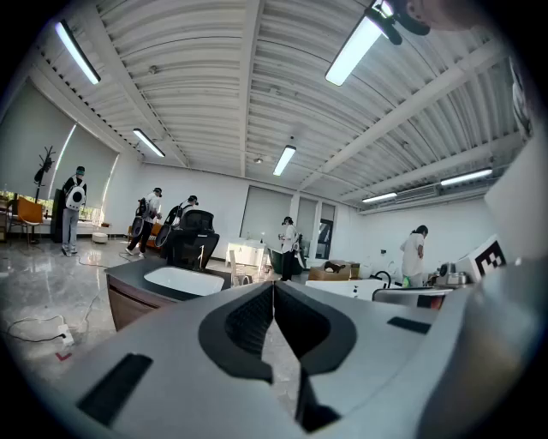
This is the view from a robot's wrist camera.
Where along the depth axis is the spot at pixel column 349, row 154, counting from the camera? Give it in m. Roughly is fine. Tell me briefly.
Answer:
Estimated at 2.1m.
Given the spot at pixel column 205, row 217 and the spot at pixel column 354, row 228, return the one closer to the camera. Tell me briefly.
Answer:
The spot at pixel column 205, row 217 sits closer.
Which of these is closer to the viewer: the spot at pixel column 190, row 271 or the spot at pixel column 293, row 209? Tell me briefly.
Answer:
Looks like the spot at pixel column 190, row 271.
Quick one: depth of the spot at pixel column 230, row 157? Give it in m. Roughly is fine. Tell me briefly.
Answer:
It's 3.2m away.
